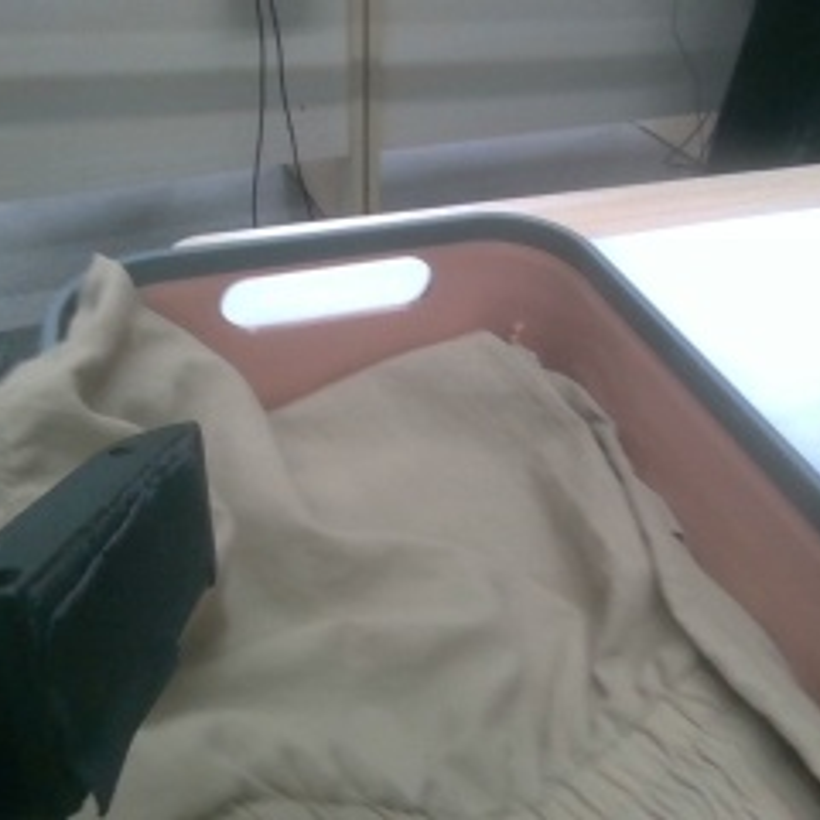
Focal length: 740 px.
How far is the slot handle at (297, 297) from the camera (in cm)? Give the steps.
True span ≈ 8.5 cm
Opposite edges: (224, 307), (427, 280)
Span in pixels = √((427 − 224)² + (307 − 280)²) = 205 px
Depth = focal length × true span / span in pixels = 740 × 8.5 / 205 = 30.7 cm
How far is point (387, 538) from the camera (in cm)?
22.2
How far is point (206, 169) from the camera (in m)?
1.370
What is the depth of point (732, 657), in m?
0.211
